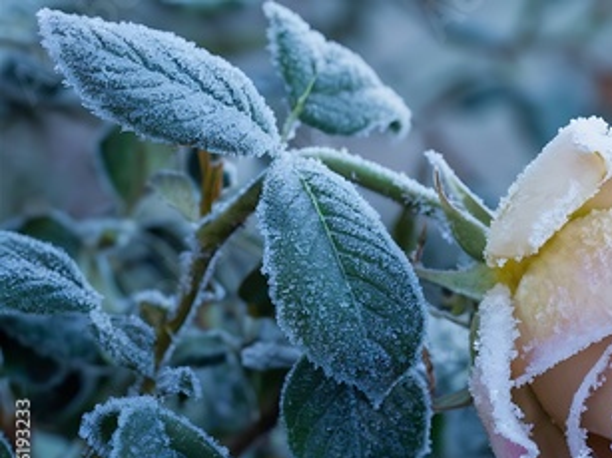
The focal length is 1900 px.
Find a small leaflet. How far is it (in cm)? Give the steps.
Location: (337, 277)
Edge pixels: (280, 158), (389, 389)
Span in the image = √((389 − 280)² + (389 − 158)²) = 255 px
True span ≈ 4.6 cm
Depth = focal length × true span ÷ span in the image = 1900 × 4.6 ÷ 255 = 34.3 cm
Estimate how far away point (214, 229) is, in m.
0.359
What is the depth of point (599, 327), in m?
0.333
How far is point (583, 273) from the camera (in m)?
0.340
